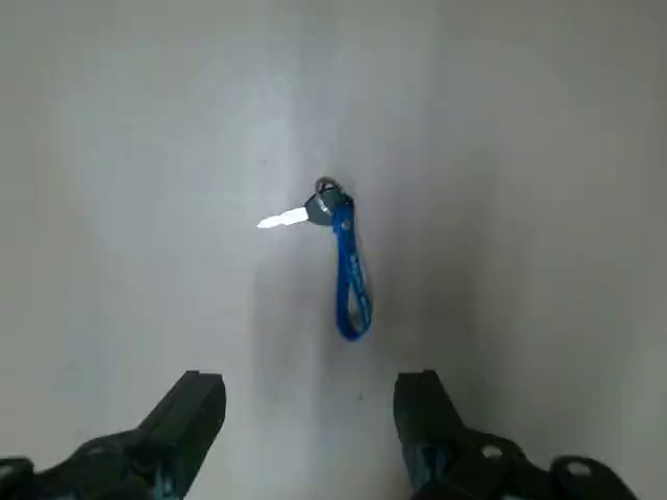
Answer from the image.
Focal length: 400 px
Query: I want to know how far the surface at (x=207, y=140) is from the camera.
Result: The depth is 10.8 inches.
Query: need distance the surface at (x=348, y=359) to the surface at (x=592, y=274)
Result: Straight line: 7.3 inches.
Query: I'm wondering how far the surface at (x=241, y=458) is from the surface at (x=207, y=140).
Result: I get 9.3 inches.
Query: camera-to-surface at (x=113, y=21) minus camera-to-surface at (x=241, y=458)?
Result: Something like -1.7 inches.
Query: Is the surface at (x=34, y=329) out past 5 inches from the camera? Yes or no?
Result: Yes
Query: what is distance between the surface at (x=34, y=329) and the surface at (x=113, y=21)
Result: It comes to 8.8 inches.
